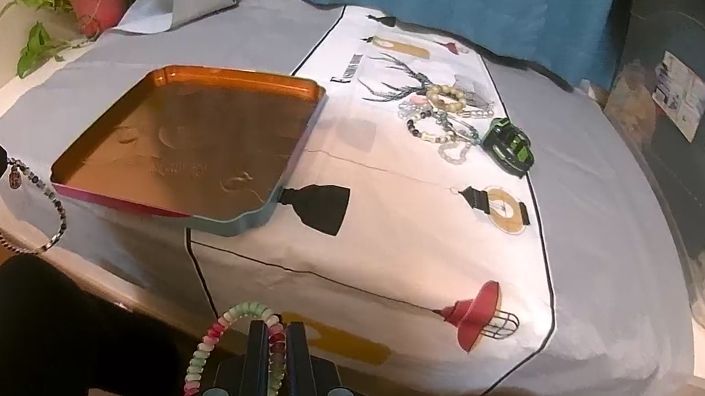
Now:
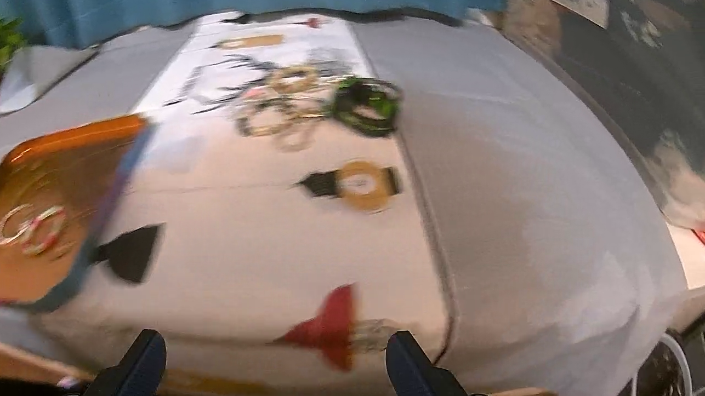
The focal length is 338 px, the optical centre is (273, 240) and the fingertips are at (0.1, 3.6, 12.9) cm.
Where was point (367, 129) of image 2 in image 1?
[507, 165]
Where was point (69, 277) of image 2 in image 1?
[262, 210]
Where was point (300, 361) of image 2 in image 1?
[434, 333]
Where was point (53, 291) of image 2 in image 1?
[244, 218]
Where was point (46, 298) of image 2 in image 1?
[235, 222]
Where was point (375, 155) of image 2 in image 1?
[511, 189]
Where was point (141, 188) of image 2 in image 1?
[323, 150]
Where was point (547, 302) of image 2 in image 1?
[605, 337]
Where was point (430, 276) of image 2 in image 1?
[542, 292]
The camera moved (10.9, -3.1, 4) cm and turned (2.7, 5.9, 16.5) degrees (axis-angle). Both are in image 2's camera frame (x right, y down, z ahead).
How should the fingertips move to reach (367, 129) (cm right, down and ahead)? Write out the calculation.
In image 1: (507, 165)
Lens distortion: too large to triangulate
Estimated depth: about 29.0 cm
Right of the camera: about 8.6 cm
Down from the camera: about -10.2 cm
From the fingertips = (right, down, depth) - fingertips = (8.6, -10.2, 29.0) - (0.1, 3.6, 12.9) = (8.5, -13.8, 16.1) cm
Between the fingers? no
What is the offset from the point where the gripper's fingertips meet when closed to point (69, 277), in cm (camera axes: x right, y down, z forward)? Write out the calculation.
In image 1: (262, 210)
Lens distortion: too large to triangulate
Estimated depth: about 21.1 cm
Right of the camera: about -14.8 cm
Down from the camera: about 2.7 cm
From the fingertips = (right, down, depth) - fingertips = (-14.8, 2.7, 21.1) - (0.1, 3.6, 12.9) = (-14.9, -0.9, 8.2) cm
Between the fingers? no
